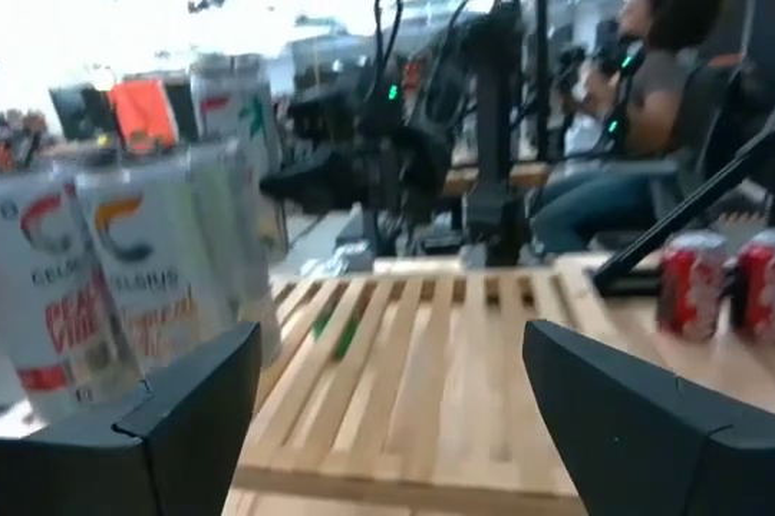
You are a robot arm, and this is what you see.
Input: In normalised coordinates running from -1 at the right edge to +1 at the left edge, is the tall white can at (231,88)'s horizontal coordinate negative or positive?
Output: positive
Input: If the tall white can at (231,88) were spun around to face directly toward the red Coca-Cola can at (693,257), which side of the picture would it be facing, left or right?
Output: right
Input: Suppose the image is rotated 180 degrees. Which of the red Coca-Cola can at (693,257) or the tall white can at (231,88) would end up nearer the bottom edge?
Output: the tall white can
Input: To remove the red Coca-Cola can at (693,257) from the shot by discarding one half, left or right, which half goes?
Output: right
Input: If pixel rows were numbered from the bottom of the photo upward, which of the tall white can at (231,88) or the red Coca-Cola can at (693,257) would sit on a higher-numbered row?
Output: the tall white can
